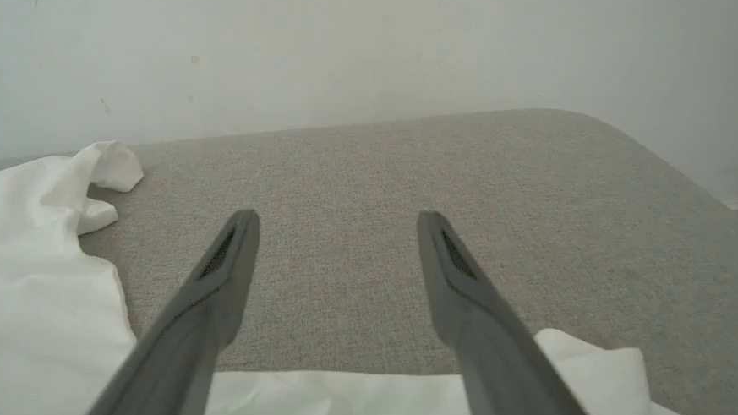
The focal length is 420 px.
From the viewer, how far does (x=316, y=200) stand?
0.298 metres

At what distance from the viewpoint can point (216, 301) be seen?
8.0cm

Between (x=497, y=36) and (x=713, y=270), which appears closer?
(x=713, y=270)

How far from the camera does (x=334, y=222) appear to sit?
0.911 feet

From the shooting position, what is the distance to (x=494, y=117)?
16.13 inches

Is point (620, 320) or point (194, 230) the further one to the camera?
point (194, 230)

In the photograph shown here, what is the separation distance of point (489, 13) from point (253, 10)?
0.267 metres

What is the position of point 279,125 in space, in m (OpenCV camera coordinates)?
(-0.115, -0.104, 0.518)

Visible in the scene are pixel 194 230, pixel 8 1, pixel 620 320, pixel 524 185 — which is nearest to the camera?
pixel 620 320

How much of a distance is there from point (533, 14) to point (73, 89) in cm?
54.7

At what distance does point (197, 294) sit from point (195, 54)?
17.58 inches

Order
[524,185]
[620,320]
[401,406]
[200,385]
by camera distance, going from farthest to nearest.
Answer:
[524,185], [620,320], [401,406], [200,385]

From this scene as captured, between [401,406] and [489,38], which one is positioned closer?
[401,406]

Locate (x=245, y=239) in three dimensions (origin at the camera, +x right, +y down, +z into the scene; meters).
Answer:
(-0.029, 0.008, 0.097)

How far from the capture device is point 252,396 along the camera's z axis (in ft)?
0.582

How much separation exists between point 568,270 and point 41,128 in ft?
1.933

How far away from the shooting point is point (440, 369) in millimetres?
196

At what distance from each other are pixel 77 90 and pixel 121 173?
0.248m

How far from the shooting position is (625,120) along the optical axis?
1.911 ft

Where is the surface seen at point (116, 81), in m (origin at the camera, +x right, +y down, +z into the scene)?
(-0.298, -0.147, 0.455)

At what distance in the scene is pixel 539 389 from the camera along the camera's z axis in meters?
0.067

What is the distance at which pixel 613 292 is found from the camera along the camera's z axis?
9.28 inches

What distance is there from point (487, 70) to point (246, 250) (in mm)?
482
